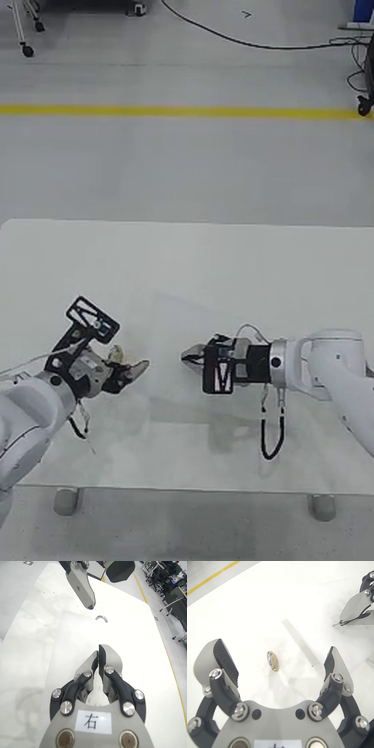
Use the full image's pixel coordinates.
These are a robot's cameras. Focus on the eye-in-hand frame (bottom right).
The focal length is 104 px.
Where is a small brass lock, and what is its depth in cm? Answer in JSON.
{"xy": [272, 663], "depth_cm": 21.1}
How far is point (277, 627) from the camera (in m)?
0.297
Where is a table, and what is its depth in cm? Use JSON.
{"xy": [298, 583], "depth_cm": 34.0}
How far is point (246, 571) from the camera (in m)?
0.399
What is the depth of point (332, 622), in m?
0.278
